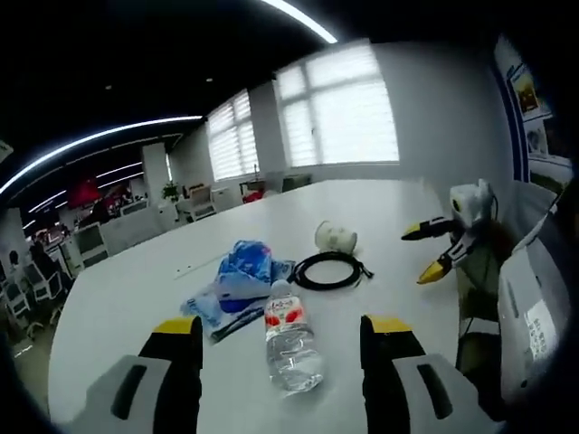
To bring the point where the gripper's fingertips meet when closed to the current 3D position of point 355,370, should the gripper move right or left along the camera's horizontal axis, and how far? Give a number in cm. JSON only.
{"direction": "right", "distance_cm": 8.0}

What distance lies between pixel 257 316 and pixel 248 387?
128mm

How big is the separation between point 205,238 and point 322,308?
22.09 inches

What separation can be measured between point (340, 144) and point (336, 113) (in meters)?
0.44

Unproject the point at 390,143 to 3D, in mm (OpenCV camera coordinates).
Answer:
(1199, -990, 1862)

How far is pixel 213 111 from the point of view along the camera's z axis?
365.9 centimetres

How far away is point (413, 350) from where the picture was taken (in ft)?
0.20

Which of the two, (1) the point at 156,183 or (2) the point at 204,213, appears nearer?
(2) the point at 204,213

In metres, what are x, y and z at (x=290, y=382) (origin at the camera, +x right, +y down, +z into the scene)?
(0.003, 0.154, 0.144)

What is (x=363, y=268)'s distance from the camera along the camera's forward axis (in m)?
0.35

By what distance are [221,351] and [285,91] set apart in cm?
326.4

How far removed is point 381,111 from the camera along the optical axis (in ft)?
5.84

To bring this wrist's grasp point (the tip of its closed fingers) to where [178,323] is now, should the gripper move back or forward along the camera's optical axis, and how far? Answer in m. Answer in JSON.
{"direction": "back", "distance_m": 0.043}

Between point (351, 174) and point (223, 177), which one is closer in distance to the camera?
point (351, 174)

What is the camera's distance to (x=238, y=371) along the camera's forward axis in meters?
0.18

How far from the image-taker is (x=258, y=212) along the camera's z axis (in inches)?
37.22

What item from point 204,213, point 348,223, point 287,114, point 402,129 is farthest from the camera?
point 204,213

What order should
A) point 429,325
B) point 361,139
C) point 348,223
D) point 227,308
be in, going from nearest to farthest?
point 429,325 → point 227,308 → point 348,223 → point 361,139

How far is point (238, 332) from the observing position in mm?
251

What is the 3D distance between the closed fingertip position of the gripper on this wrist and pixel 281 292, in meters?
0.14

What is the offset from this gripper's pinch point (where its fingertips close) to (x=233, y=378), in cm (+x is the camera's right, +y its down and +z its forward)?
(-6.4, 13.4, 4.9)

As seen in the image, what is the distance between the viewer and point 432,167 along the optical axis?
157.5cm

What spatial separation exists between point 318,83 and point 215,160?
2891mm

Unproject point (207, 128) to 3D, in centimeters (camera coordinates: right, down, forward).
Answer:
(-192.3, -235.6, 384.4)

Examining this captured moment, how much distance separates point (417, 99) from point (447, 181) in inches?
38.13

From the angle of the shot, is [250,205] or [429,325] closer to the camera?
[429,325]

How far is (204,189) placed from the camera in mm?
2932
